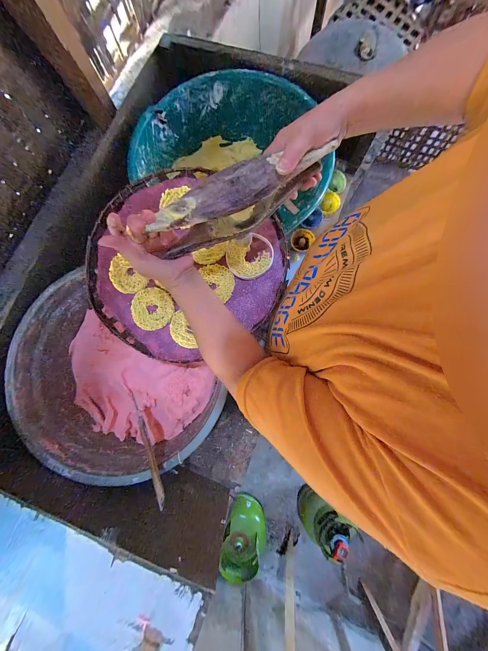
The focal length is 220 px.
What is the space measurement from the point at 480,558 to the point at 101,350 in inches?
23.11

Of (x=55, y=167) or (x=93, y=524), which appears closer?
(x=93, y=524)

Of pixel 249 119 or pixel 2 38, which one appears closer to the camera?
pixel 2 38

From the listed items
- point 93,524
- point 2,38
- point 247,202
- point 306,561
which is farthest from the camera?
point 306,561

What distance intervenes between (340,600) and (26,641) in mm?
1528

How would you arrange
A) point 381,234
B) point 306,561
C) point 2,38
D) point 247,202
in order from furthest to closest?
point 306,561, point 2,38, point 247,202, point 381,234

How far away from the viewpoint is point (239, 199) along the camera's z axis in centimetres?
26.4

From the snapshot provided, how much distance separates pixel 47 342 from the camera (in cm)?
46.0

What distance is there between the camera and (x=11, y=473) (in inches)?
13.27

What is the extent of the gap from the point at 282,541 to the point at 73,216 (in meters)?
1.721

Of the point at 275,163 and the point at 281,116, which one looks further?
the point at 281,116

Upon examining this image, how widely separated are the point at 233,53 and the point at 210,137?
0.526 feet

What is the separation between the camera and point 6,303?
0.517 m

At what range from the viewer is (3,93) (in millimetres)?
413

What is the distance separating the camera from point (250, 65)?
0.480 m

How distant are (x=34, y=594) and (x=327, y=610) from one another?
1.478 metres

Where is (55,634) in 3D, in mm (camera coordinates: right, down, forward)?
(-250, 409, 286)

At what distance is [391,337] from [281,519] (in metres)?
1.501

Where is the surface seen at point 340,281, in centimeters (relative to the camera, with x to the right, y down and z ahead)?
(10.6, -4.8, 23.7)

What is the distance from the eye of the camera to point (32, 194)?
0.516m

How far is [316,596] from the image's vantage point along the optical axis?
43.84 inches

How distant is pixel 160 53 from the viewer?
497 mm

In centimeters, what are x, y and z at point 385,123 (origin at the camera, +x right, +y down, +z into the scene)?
(18.4, -26.4, 28.2)
